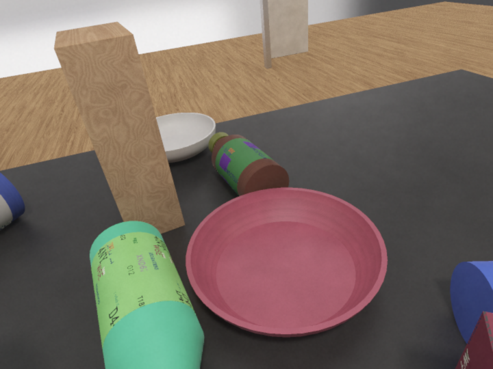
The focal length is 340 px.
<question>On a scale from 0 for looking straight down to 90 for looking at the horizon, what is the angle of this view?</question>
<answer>56 degrees.</answer>
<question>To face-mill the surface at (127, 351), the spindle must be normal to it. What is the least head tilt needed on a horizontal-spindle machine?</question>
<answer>51 degrees.</answer>
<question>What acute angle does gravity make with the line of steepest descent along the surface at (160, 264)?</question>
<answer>48 degrees.</answer>
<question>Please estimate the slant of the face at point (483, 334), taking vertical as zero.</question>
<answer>0 degrees.</answer>
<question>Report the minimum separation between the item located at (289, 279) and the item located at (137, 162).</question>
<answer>3.7 cm.</answer>
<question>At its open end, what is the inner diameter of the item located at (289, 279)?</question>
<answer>14.2 cm.</answer>
